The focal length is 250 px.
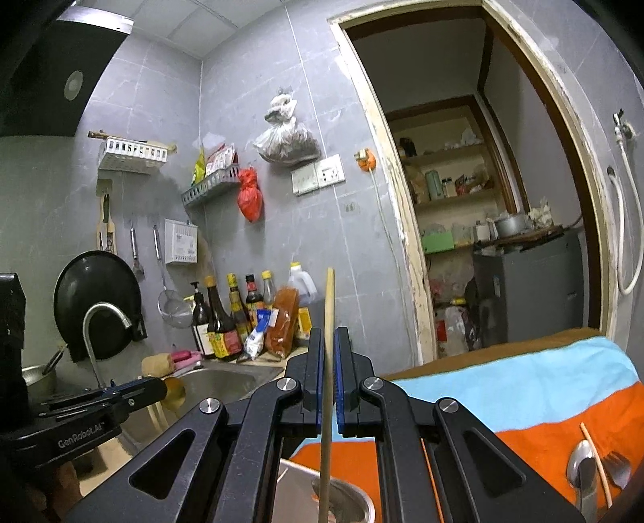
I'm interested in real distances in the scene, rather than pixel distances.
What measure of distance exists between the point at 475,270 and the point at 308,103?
1.250 meters

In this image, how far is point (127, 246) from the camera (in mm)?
625

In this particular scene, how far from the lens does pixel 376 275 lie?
700 millimetres

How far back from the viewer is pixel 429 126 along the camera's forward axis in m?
1.738

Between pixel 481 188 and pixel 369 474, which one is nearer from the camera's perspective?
pixel 369 474

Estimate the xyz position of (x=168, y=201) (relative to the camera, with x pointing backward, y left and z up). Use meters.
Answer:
(-0.796, 0.602, 0.270)

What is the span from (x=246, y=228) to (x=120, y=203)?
48.8cm

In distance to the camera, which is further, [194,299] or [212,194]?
[212,194]

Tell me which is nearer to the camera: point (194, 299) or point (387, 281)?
point (387, 281)

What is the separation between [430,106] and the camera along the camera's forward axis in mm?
1570

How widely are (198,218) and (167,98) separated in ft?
2.091

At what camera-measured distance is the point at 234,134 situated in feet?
2.815

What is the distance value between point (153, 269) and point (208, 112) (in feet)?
2.595

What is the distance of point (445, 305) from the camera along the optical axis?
163.1 centimetres

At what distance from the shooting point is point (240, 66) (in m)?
0.822

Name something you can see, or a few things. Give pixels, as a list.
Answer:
- metal cup (350, 503)
- wooden chopstick (328, 362)

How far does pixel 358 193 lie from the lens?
27.22 inches

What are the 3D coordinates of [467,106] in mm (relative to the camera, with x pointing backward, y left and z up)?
(-1455, -1190, 1366)
